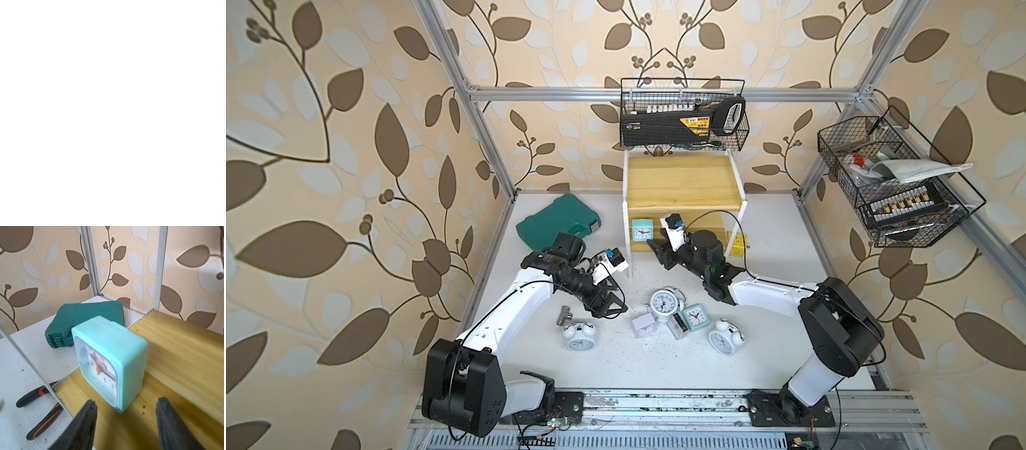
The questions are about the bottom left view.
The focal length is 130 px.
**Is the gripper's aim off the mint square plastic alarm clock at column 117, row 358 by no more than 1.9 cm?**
no

